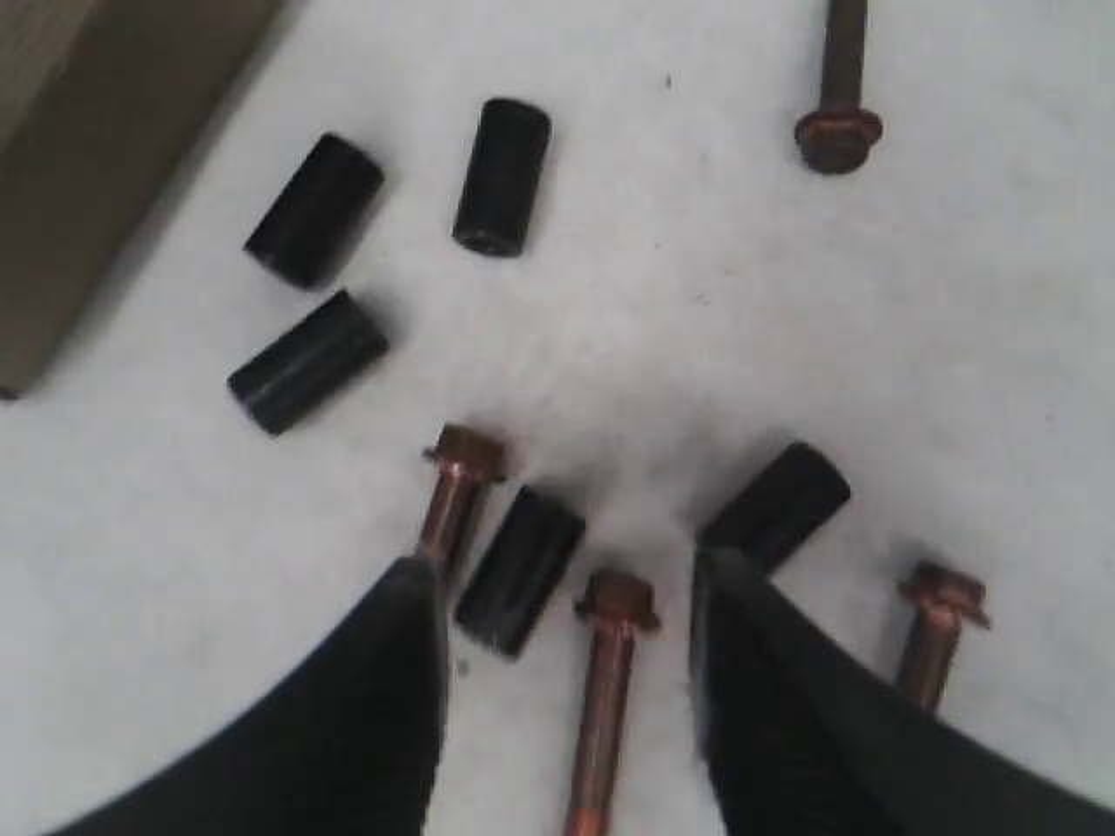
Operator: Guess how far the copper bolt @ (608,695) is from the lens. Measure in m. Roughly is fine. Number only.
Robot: 0.19
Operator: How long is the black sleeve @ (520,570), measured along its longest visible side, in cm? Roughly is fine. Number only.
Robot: 3
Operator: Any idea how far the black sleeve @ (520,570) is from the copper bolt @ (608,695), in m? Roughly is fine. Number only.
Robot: 0.03
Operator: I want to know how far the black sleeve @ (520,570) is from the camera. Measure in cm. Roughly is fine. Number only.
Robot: 19
